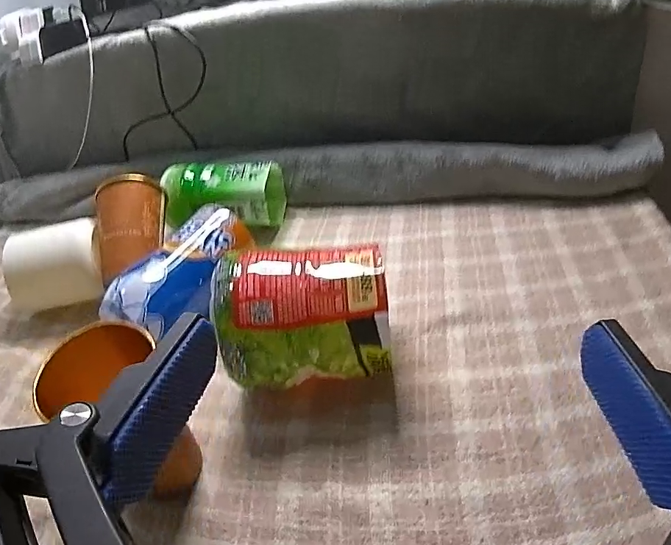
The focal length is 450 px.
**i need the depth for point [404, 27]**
~37.5cm.

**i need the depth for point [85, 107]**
~47.5cm.

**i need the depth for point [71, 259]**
~34.1cm.

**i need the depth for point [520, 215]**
~39.0cm.

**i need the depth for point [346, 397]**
~26.9cm.

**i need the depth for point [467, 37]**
~37.1cm.

